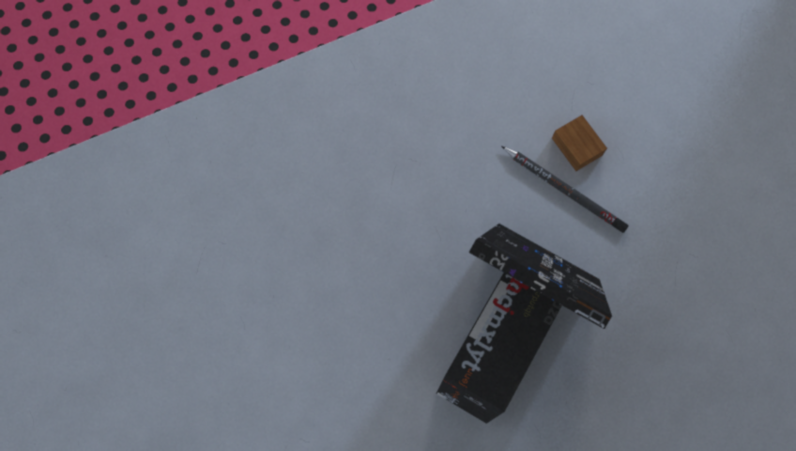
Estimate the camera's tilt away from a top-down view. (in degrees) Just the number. 18
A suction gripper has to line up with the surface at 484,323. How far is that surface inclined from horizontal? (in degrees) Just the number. 0
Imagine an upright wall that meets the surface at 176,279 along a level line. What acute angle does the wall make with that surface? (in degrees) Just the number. 90
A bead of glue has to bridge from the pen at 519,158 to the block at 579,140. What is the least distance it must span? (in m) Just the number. 0.017
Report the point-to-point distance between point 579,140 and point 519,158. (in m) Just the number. 0.056
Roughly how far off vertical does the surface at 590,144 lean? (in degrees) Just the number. 90
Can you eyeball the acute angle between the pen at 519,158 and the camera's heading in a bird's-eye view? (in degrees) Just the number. 55
